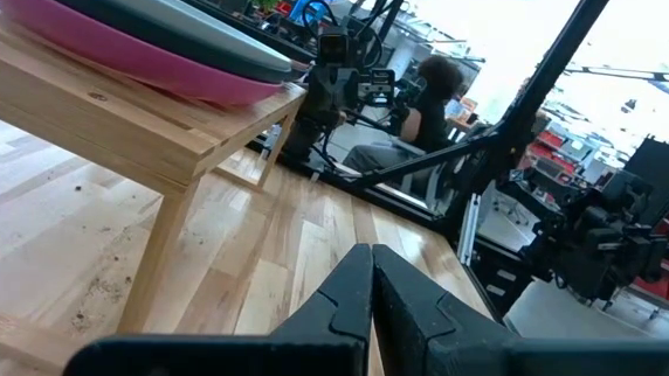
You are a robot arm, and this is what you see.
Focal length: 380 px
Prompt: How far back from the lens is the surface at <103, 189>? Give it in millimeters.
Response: ~410 millimeters

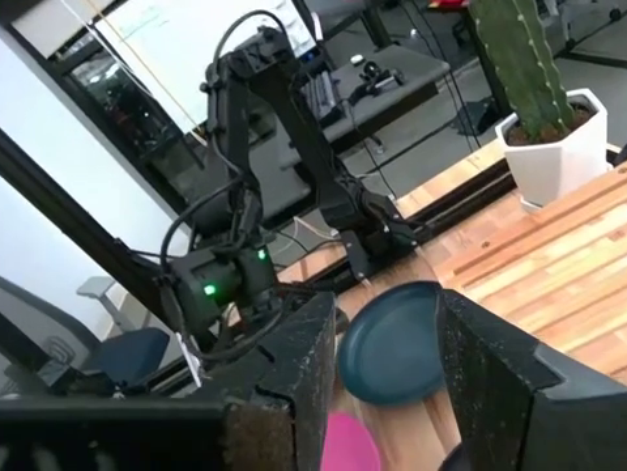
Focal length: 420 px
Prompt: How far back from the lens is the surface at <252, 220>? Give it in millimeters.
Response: ~492 millimeters

